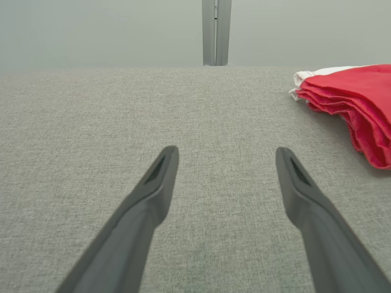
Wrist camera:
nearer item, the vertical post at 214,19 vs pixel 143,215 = Pixel 143,215.
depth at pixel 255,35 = 65 centimetres.
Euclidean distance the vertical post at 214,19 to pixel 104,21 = 29 centimetres.
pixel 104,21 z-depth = 62 centimetres.
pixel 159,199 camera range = 8 centimetres.
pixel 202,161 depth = 21 centimetres.
